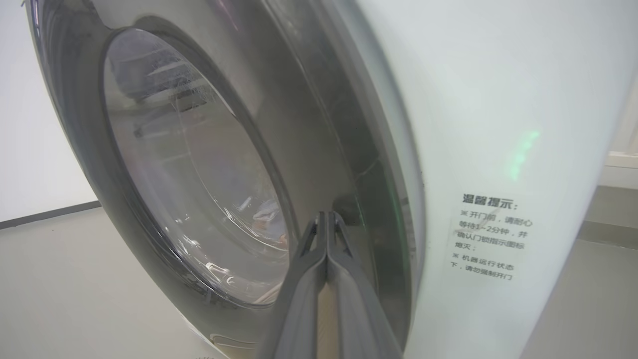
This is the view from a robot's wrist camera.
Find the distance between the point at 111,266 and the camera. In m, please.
0.877
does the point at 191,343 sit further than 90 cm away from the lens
no
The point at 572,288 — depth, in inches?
21.8
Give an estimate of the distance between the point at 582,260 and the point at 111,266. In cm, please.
151.7
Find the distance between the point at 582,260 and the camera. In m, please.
0.613
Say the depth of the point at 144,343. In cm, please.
60.1
